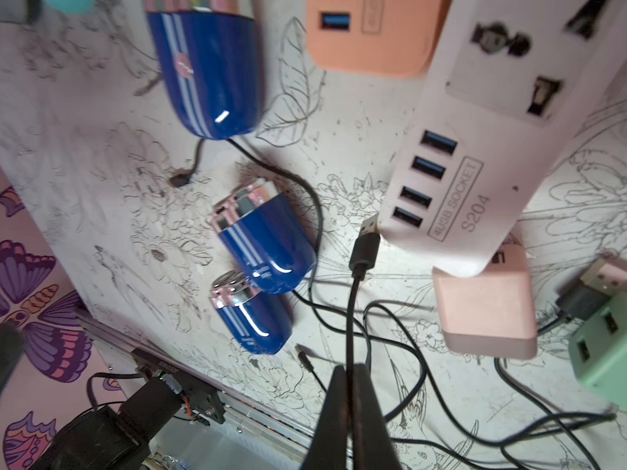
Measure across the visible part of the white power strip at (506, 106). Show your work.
Physical span ≈ 5.3 cm
Endpoints: (434, 55), (566, 149)
Span in the image = √((566 − 434)² + (149 − 55)²) = 162 px
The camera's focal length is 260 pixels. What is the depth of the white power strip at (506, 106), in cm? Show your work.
Depth = focal length × physical span ÷ span in the image = 260 × 5.3 ÷ 162 = 8.5 cm
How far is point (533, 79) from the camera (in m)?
0.080
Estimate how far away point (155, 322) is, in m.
0.379
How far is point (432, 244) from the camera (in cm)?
11.6
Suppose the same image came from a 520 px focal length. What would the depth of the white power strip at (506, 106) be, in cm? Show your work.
Depth = focal length × physical span ÷ span in the image = 520 × 5.3 ÷ 162 = 17.0 cm
